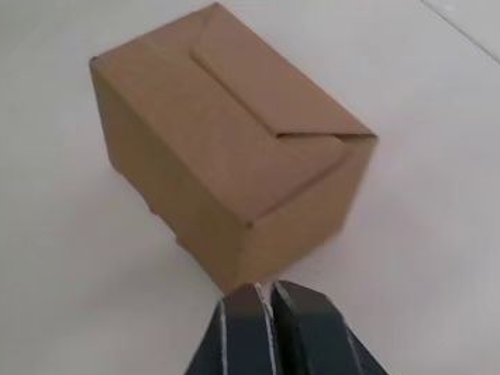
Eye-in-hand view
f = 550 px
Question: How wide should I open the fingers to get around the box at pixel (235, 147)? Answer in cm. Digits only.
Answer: 10.9

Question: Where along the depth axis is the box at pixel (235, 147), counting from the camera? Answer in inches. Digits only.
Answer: 7.6

